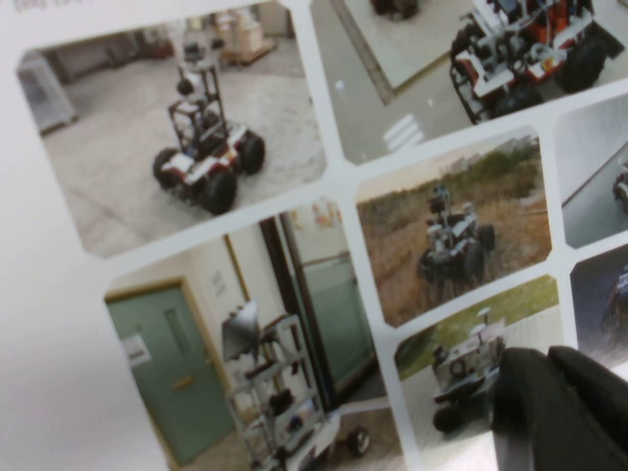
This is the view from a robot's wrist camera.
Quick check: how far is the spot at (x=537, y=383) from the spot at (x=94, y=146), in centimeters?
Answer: approximately 7.6 centimeters
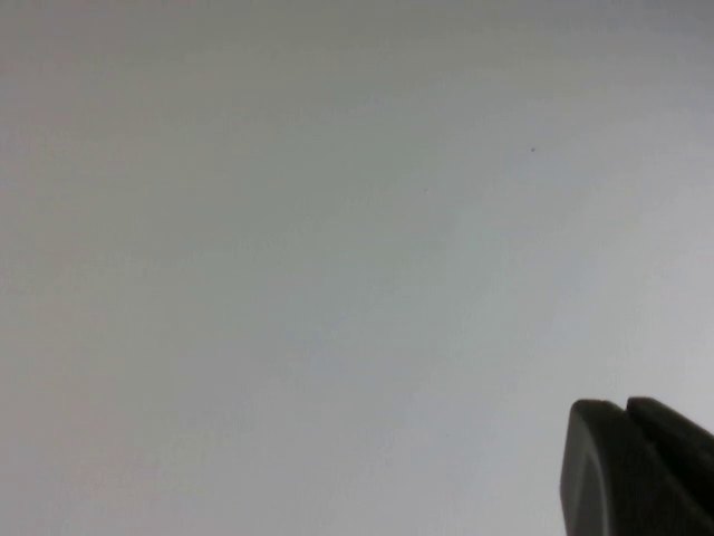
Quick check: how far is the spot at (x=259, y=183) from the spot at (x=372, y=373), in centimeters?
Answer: approximately 14.5 centimeters
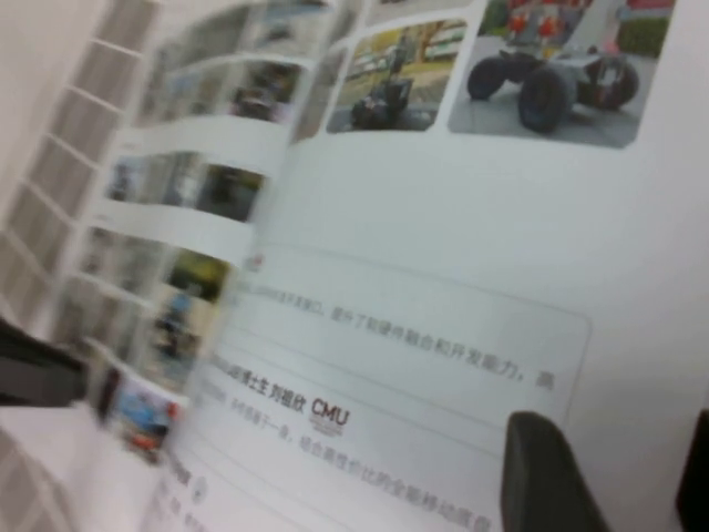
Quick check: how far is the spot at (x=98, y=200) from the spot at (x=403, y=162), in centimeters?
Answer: approximately 19.5 centimeters
